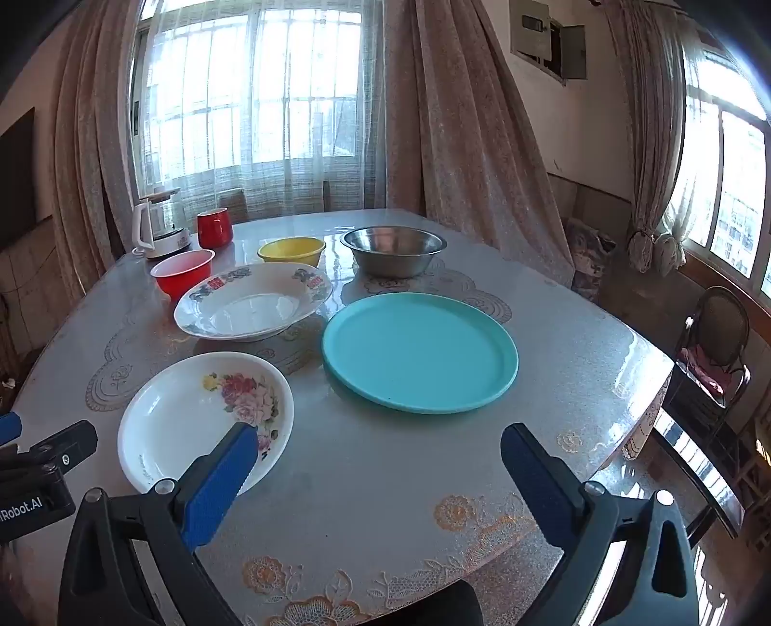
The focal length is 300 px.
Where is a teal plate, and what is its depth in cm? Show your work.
Location: (416, 353)
Edge pixels: (323, 336), (517, 370)
Size in pixels = √((517 - 323)² + (370 - 336)²) = 197 px
True size ≈ 20.1 cm
Depth = focal length × true size / size in pixels = 300 × 20.1 / 197 = 30.6 cm
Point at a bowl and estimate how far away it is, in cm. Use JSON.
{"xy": [295, 244], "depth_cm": 51.2}
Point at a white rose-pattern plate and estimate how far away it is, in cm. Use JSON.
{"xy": [250, 303], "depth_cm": 37.4}
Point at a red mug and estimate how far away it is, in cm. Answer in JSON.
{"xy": [215, 229], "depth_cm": 57.8}
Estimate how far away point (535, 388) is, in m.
0.268
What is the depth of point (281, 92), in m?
0.828
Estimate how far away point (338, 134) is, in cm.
102.6
